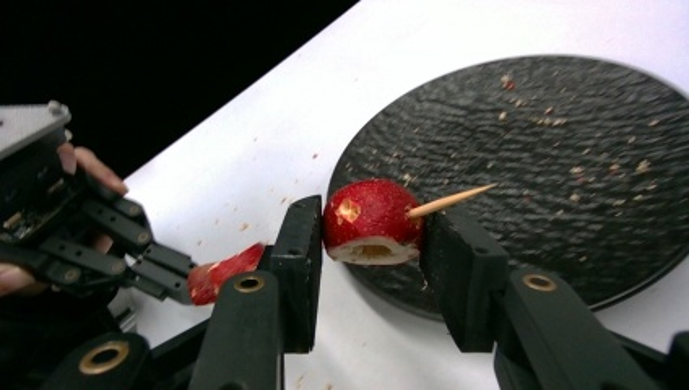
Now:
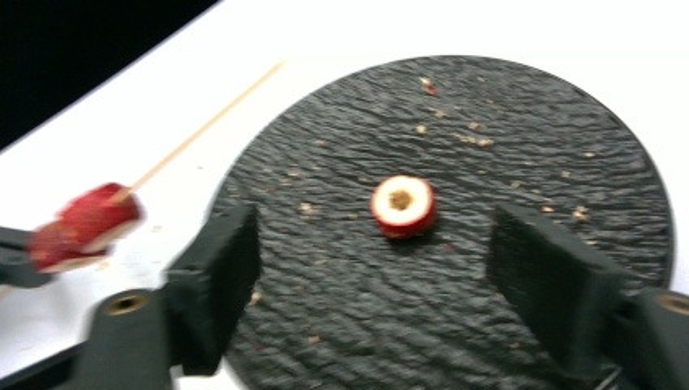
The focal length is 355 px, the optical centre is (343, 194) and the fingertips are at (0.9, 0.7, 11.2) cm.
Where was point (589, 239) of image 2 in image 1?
[650, 184]
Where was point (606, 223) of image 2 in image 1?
[668, 172]
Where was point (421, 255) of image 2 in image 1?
[504, 206]
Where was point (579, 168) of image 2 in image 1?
[643, 134]
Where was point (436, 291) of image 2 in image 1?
[516, 230]
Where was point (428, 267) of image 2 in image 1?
[510, 214]
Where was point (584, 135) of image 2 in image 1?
[648, 109]
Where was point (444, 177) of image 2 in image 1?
[523, 151]
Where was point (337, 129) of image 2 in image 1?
[429, 120]
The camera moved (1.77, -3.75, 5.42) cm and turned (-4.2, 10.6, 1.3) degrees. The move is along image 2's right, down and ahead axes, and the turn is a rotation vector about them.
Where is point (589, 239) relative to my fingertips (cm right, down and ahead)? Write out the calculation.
In image 1: (650, 184)
Lens distortion: small
Without the rotation = (650, 184) rotated by (4.2, -10.6, -1.3) degrees = (551, 155)
Shift in y = 155 - 239 = -84 px
Pixels from centre = 155 - 194 = -39 px
Depth = (focal length * move down - pixels from centre * move ahead) / shift = (355 * (-3.75) - (-39) * 5.42) / (-84) = (-1331.25 - (-211.38)) / (-84) = -1119.87 / (-84) = 13.3 cm
Right of the camera = (x - centre x) * depth / focal length = (589 - 343) * 13.3 / 355 = 9.2 cm
Down from the camera = (y - centre y) * depth / focal length = (239 - 194) * 13.3 / 355 = 1.7 cm
From the fingertips = (right, down, depth) - fingertips = (9.2, 1.7, 13.3) - (0.9, 0.7, 11.2) = (8.3, 1.0, 2.1) cm
Between the fingers? no
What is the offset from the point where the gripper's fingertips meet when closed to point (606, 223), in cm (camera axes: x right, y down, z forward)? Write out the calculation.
In image 1: (668, 172)
Lens distortion: small
Without the rotation = (668, 172) rotated by (4.2, -10.6, -1.3) degrees = (565, 145)
Shift in y = 145 - 223 = -78 px
Pixels from centre = 145 - 194 = -49 px
Depth = (focal length * move down - pixels from centre * move ahead) / shift = (355 * (-3.75) - (-49) * 5.42) / (-78) = (-1331.25 - (-265.58)) / (-78) = -1065.67 / (-78) = 13.7 cm
Right of the camera = (x - centre x) * depth / focal length = (606 - 343) * 13.7 / 355 = 10.1 cm
Down from the camera = (y - centre y) * depth / focal length = (223 - 194) * 13.7 / 355 = 1.1 cm
From the fingertips = (right, down, depth) - fingertips = (10.1, 1.1, 13.7) - (0.9, 0.7, 11.2) = (9.2, 0.4, 2.5) cm
Between the fingers? no
